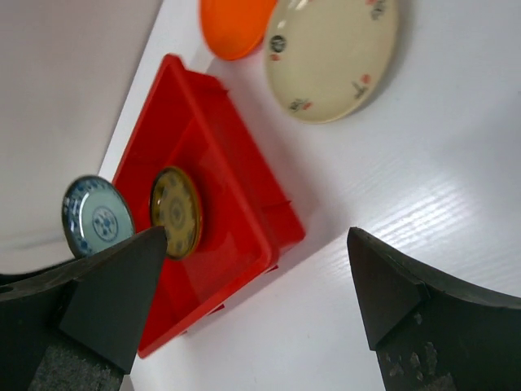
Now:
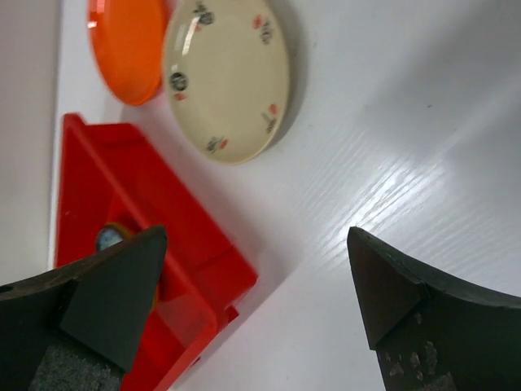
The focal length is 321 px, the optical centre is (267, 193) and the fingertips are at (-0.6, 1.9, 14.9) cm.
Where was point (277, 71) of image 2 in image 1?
[379, 45]
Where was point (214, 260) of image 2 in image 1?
[272, 208]
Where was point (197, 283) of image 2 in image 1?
[260, 221]
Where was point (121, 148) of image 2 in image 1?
[208, 95]
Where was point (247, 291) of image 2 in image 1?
[292, 246]
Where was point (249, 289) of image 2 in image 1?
[294, 245]
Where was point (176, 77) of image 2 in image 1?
[276, 39]
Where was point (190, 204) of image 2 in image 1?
[258, 157]
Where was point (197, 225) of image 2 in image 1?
[262, 176]
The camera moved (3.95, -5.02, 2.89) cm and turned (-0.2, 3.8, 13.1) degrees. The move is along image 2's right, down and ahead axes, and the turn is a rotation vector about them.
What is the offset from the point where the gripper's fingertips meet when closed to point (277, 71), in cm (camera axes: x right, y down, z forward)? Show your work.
In image 1: (379, 45)
Lens distortion: small
With the camera's turn undone = (379, 45) rotated by (0.2, -3.8, -13.1) degrees = (320, 27)
Parallax in y = 27 − 71 = -44 px
Pixels from centre = 27 − 193 = -166 px
Depth = (focal length × move down − pixels from centre × move ahead) ÷ parallax = (321 × (-5.02) − (-166) × 2.89) ÷ (-44) = (-1611.42 − (-479.74)) ÷ (-44) = -1131.68 ÷ (-44) = 25.7 cm
Right of the camera = (x − centre x) × depth ÷ focal length = (277 − 267) × 25.7 ÷ 321 = 0.8 cm
Down from the camera = (y − centre y) × depth ÷ focal length = (71 − 193) × 25.7 ÷ 321 = -9.8 cm
Offset = (right, down, depth) − fingertips = (0.8, -9.8, 25.7) − (-0.6, 1.9, 14.9) = (1.4, -11.7, 10.8) cm
Is that point where the fingertips would close? no
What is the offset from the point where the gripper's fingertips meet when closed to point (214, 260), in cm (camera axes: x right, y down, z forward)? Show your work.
In image 1: (272, 208)
Lens distortion: small
With the camera's turn undone = (272, 208) rotated by (0.2, -3.8, -13.1) degrees = (254, 208)
Parallax in y = 208 − 260 = -52 px
Pixels from centre = 208 − 193 = 15 px
Depth = (focal length × move down − pixels from centre × move ahead) ÷ parallax = (321 × (-5.02) − 15 × 2.89) ÷ (-52) = (-1611.42 − 43.35) ÷ (-52) = -1654.77 ÷ (-52) = 31.8 cm
Right of the camera = (x − centre x) × depth ÷ focal length = (214 − 267) × 31.8 ÷ 321 = -5.3 cm
Down from the camera = (y − centre y) × depth ÷ focal length = (260 − 193) × 31.8 ÷ 321 = 6.6 cm
Offset = (right, down, depth) − fingertips = (-5.3, 6.6, 31.8) − (-0.6, 1.9, 14.9) = (-4.7, 4.7, 16.9) cm
Is that point where the fingertips would close? no
